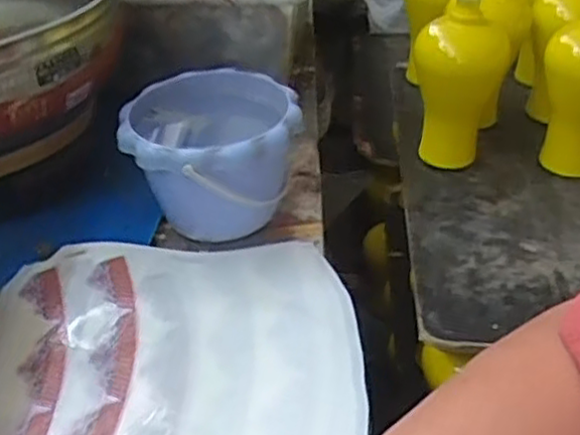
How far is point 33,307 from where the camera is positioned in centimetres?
58.6

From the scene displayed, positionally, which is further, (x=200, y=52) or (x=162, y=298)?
(x=200, y=52)

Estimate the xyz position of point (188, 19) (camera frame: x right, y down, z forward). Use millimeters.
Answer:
(-112, -219, 789)

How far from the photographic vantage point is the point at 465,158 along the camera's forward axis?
104.9 cm

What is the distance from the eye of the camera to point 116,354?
0.546 m

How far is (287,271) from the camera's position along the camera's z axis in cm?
61.2

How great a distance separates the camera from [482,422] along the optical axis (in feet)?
1.018

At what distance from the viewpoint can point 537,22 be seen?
944 millimetres

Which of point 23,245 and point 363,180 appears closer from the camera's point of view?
point 23,245

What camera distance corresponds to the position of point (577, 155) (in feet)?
2.935

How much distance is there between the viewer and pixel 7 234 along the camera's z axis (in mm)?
667

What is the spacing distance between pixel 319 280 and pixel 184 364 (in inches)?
5.34

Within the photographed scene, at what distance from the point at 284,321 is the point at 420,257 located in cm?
23.1

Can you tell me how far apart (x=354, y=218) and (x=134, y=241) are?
760 millimetres

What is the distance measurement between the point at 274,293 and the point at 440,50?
1.215ft

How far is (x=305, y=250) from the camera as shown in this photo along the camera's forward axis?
64.0 cm

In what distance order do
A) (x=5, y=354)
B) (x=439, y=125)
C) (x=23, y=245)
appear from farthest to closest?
(x=439, y=125), (x=23, y=245), (x=5, y=354)

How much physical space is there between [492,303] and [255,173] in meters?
0.276

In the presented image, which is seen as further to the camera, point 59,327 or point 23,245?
point 23,245

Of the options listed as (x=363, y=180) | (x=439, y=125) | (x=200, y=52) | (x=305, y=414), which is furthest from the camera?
(x=363, y=180)

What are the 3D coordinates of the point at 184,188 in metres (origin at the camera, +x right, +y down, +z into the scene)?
(-0.088, -0.024, 0.599)

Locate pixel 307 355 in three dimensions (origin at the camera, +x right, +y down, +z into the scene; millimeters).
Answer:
(13, 105, 543)

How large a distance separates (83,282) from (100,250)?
35 millimetres
